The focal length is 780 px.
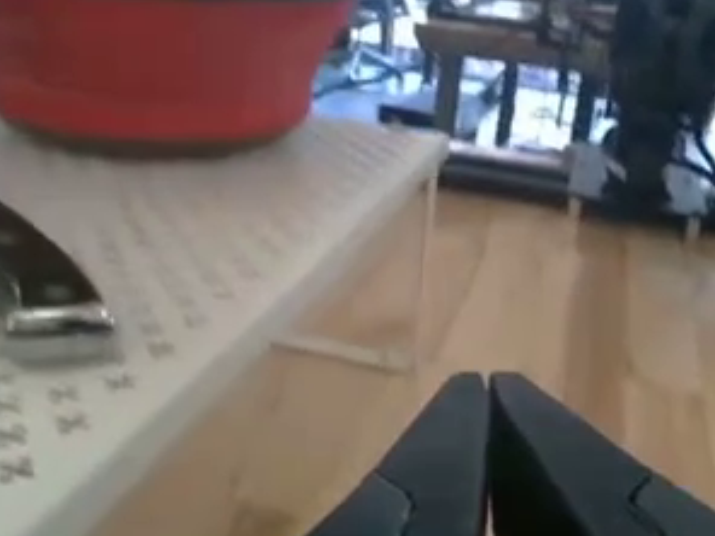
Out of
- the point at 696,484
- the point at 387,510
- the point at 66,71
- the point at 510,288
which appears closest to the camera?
the point at 387,510

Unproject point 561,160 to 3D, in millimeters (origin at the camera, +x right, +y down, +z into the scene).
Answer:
(216, -113, 809)

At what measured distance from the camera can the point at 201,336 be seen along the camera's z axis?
19.9cm

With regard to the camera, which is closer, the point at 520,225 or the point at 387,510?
the point at 387,510

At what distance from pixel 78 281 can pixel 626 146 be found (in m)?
0.596

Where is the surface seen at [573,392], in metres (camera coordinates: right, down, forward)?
(0.123, 0.070, 0.434)

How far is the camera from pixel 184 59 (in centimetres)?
28.9

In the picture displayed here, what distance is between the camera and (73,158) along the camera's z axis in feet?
1.068

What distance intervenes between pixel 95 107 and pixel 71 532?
197mm

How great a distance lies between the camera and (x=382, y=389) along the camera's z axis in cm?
42.9

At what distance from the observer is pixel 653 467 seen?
377 millimetres

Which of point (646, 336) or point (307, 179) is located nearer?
point (307, 179)

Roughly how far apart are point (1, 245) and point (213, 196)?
9.6cm

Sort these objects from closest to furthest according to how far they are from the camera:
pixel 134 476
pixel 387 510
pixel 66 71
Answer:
pixel 387 510, pixel 134 476, pixel 66 71

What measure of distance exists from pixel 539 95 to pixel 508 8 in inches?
34.82

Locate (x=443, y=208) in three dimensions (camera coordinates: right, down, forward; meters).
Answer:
(0.079, -0.053, 0.705)

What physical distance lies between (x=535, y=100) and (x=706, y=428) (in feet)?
9.456

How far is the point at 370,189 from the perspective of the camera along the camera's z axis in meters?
0.312

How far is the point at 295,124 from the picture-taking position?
346 millimetres

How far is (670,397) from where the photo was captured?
0.436 meters

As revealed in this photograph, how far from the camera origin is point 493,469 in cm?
8.6

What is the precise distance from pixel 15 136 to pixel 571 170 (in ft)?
1.812

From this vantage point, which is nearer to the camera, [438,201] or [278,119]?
[278,119]
